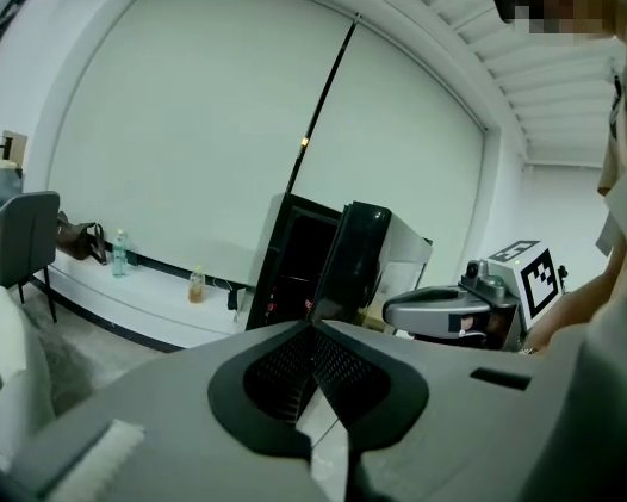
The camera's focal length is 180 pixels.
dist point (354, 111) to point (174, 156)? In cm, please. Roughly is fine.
About 109 centimetres apart.
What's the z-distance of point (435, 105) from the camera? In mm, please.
The depth is 1055 millimetres.
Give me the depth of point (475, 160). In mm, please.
1318 millimetres or so.
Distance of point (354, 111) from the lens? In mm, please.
It's about 932 millimetres away.
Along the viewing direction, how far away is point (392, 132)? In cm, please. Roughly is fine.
Around 103 centimetres.
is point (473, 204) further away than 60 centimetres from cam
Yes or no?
yes
